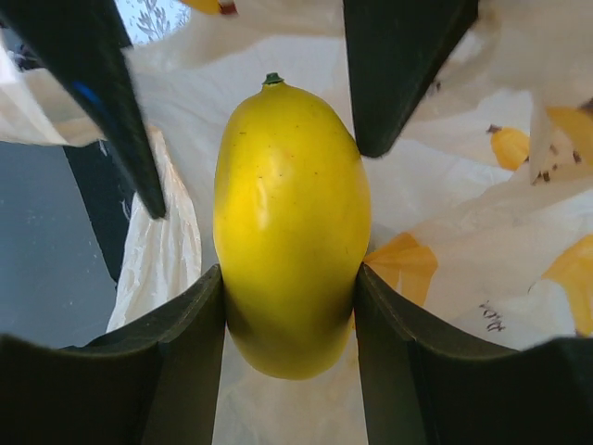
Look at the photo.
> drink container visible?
No.
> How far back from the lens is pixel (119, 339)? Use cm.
7.4 cm.
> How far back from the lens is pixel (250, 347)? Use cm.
13.2 cm.
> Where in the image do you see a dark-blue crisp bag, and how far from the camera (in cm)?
Not in frame.
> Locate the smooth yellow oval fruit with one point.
(292, 213)
